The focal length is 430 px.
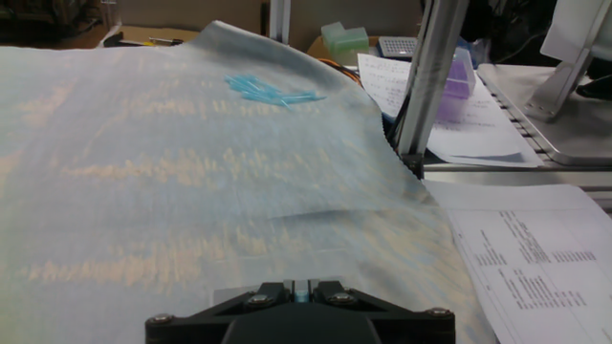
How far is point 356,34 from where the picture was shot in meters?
1.81

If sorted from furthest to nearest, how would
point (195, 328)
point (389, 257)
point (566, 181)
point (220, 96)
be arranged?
point (220, 96) > point (566, 181) > point (389, 257) > point (195, 328)

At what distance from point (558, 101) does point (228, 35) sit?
0.53 m

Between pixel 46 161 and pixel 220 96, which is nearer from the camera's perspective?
pixel 46 161

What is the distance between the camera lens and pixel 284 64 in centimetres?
70.7

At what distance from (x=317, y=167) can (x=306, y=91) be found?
190 millimetres

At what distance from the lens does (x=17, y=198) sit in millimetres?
439

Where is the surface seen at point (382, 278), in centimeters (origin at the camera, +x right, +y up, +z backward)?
(6.7, -10.1, -39.7)

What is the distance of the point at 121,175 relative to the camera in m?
0.48

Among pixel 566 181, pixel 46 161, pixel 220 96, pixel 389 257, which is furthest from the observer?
pixel 220 96

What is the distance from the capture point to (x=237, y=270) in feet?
1.28

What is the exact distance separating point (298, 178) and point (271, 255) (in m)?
0.12

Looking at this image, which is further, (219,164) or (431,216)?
(219,164)

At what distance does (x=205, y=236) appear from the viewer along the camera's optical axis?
1.379 feet

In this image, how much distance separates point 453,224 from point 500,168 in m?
0.15

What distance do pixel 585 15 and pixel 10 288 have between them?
734 millimetres

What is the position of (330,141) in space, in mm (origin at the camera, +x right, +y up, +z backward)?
(28, 35, -570)

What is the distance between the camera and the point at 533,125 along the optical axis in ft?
2.10

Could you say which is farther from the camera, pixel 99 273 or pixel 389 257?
pixel 389 257

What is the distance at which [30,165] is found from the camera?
0.48m

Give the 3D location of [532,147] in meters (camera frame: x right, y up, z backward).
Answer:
(0.313, 0.029, -0.609)

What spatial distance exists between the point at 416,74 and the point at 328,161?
152 millimetres

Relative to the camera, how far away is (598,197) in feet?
1.75
